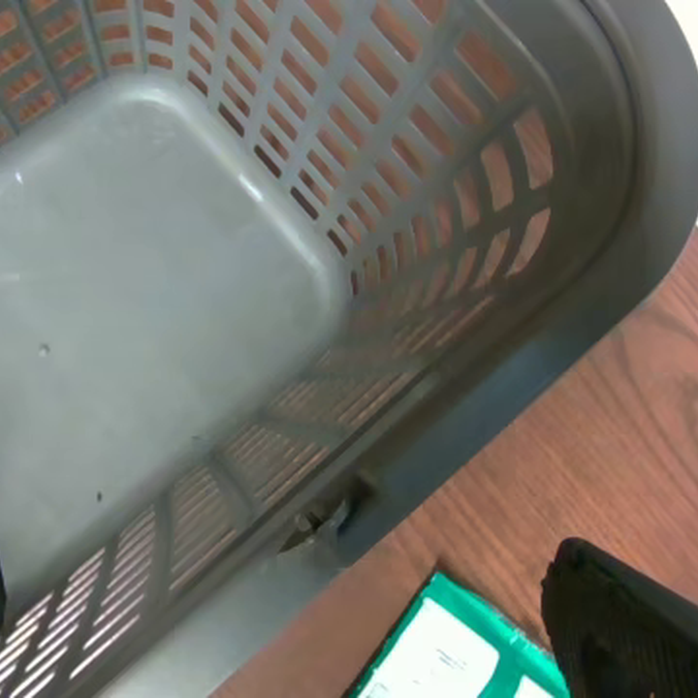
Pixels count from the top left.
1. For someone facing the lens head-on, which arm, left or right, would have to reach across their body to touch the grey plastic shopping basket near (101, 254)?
Left
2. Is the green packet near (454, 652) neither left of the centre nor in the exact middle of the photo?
Yes
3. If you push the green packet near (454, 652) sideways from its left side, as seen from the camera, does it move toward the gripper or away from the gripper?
Away from the gripper
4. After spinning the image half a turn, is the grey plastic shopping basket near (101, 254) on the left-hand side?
No
